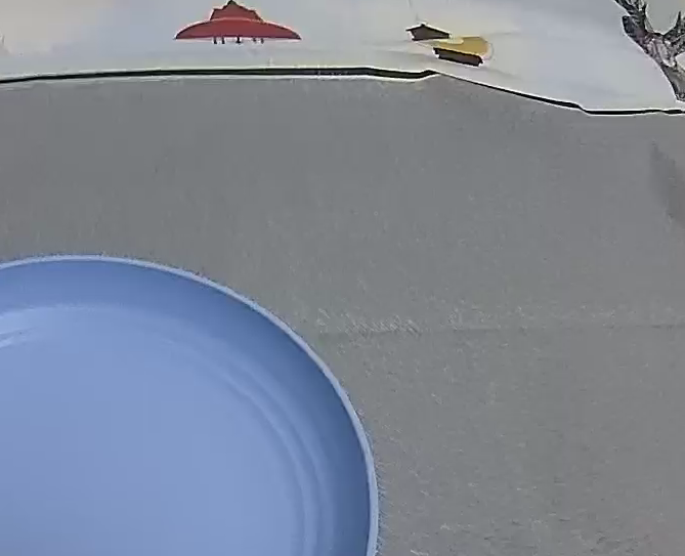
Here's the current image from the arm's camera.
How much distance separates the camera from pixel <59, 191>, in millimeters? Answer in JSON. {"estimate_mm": 350}
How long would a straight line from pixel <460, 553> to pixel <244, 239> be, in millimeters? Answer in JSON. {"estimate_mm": 170}
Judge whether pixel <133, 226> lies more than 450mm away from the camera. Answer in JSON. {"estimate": false}
